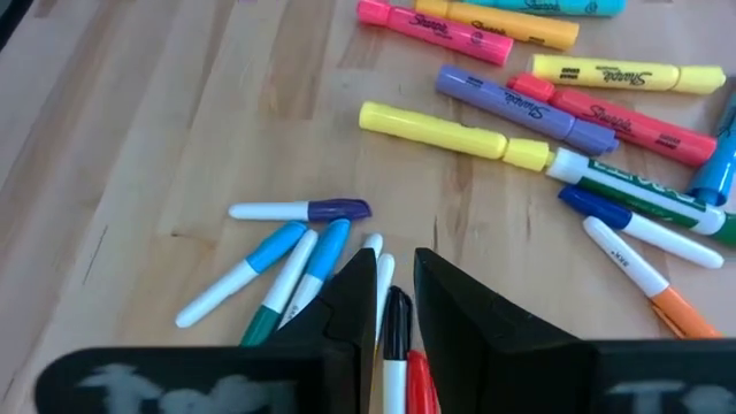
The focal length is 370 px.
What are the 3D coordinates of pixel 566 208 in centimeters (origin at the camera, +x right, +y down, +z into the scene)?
(12.2, 0.1, 22.6)

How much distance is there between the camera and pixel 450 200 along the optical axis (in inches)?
9.17

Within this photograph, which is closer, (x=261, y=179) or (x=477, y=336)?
(x=477, y=336)

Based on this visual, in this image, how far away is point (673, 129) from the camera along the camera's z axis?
0.735 feet

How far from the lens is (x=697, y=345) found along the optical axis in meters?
0.037

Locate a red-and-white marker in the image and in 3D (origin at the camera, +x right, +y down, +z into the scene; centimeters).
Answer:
(393, 346), at (1.5, 7.2, 19.3)

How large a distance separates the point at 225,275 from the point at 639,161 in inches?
10.35

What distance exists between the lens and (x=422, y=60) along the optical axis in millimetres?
278

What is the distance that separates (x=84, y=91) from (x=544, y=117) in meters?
0.335

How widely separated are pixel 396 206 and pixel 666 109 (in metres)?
0.193

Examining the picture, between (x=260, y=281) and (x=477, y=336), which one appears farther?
(x=260, y=281)

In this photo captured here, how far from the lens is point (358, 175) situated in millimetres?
244

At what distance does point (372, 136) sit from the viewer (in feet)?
0.837

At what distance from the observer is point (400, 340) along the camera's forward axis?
0.195 m

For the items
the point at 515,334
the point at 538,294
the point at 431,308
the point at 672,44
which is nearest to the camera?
the point at 515,334

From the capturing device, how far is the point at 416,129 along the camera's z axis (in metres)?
0.239

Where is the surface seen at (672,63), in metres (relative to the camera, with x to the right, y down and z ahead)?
(0.217, -0.101, 0.263)

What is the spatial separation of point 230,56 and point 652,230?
0.308 m
